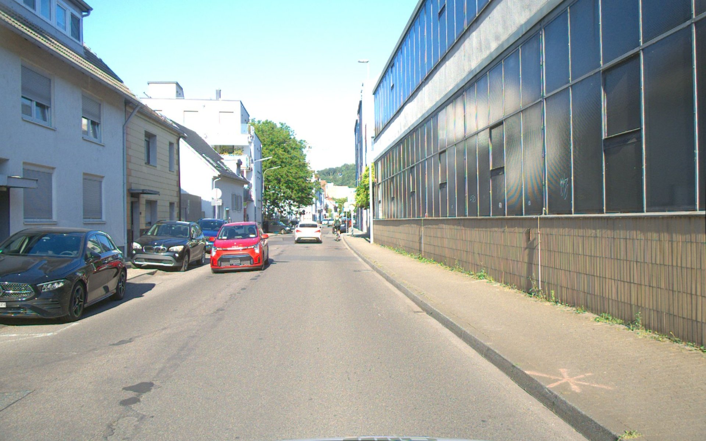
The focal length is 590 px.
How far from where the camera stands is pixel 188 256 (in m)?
19.8

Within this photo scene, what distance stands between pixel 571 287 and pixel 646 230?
224 cm

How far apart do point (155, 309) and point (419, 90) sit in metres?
13.6

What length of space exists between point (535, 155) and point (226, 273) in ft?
33.8

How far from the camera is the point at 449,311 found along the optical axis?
9.24 metres

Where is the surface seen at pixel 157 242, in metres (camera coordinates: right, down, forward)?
(-6.43, 0.79, 18.99)

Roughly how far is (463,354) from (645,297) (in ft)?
7.62

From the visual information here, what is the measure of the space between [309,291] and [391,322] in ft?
13.9

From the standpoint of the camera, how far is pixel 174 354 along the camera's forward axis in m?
6.65

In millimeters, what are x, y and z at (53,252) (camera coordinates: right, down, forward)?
(-5052, 558, 9817)

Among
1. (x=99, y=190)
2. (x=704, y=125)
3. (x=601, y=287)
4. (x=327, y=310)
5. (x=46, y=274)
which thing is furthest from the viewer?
(x=99, y=190)

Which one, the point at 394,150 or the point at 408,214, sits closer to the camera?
the point at 408,214

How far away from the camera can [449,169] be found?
17.1 metres

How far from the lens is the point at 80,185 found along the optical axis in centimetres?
1993

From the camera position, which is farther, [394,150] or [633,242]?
[394,150]

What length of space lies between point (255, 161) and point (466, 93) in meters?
47.1

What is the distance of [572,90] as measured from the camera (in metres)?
9.04

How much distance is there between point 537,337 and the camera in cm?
697

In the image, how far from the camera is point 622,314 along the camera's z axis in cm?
747

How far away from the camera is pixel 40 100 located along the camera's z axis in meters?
17.5

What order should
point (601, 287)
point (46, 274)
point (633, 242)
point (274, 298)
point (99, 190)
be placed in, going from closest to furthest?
1. point (633, 242)
2. point (601, 287)
3. point (46, 274)
4. point (274, 298)
5. point (99, 190)

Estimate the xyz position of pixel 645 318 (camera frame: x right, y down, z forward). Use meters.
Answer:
(3.43, 1.16, 7.09)
